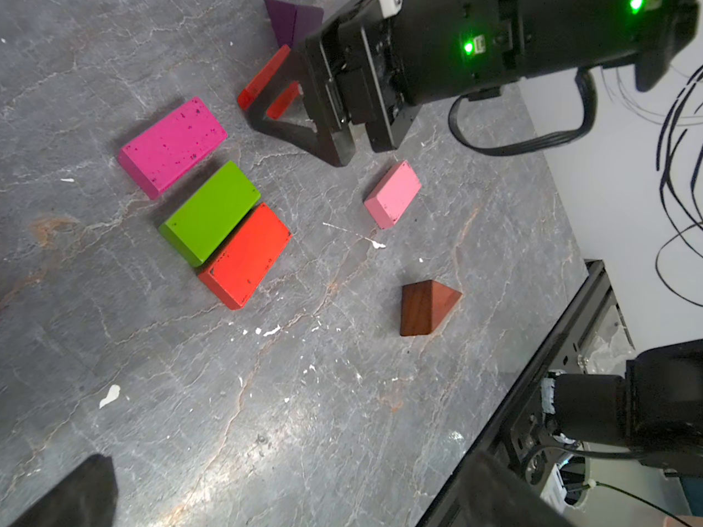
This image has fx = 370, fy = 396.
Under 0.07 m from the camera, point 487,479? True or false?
false
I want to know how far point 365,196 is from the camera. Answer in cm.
32.1 cm
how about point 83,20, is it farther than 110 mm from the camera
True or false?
true
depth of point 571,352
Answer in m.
0.503 m
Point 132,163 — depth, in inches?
7.0 in
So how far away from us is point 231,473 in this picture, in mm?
199 mm
